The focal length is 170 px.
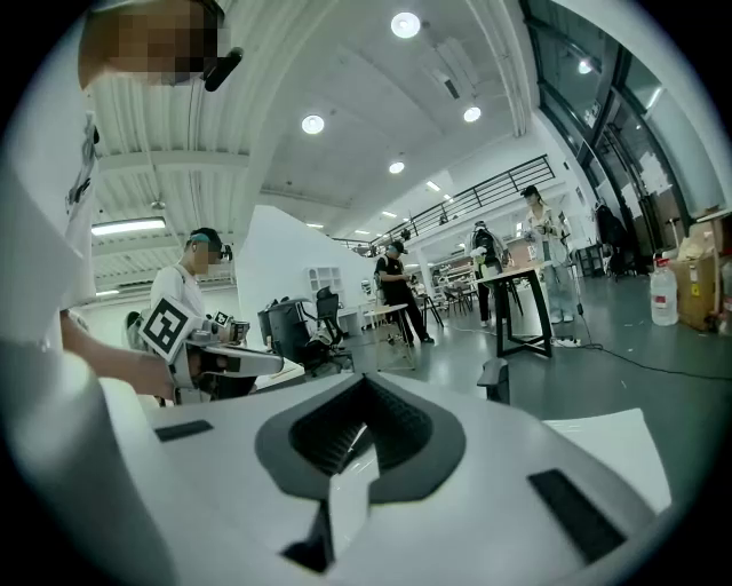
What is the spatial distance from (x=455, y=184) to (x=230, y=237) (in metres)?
6.963

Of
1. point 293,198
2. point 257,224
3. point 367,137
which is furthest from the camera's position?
point 293,198

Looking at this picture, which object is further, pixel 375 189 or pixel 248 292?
pixel 375 189

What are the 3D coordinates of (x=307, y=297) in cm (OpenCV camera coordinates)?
(-129.0, 11.7, 359.9)

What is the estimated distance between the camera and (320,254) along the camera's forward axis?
423.3 cm

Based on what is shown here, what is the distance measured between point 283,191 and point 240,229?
4620 millimetres

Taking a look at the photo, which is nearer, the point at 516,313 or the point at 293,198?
the point at 516,313

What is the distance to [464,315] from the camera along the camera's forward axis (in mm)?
3400

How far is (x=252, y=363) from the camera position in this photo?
0.182m

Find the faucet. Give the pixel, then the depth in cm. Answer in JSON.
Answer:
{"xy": [493, 379], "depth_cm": 20.2}

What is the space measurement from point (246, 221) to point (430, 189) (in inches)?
300.67

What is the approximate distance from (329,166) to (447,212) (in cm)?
445.8

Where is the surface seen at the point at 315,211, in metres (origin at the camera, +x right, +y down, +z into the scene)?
(-2.344, -3.643, 7.215)

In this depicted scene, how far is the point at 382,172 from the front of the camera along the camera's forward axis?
583.5cm

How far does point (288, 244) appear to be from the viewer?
3632 mm

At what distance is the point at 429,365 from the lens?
165.2 centimetres

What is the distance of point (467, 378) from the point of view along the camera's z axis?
3.927ft

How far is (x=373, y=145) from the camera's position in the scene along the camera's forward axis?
458.9cm

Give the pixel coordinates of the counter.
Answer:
(613,441)
